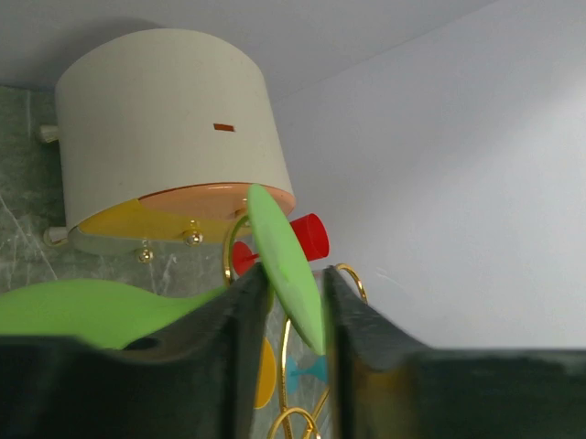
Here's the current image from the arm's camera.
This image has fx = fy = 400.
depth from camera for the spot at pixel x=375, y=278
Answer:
about 35.5 inches
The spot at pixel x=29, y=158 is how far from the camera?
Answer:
about 17.9 inches
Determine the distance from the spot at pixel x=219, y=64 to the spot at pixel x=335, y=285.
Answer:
about 13.3 inches
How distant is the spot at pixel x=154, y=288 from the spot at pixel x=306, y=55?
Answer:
about 17.9 inches
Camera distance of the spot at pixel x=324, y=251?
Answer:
about 27.7 inches
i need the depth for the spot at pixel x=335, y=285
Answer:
about 4.5 inches
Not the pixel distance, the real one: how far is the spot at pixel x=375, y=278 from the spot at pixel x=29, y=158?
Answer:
about 27.3 inches
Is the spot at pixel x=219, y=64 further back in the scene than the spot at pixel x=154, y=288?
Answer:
nope
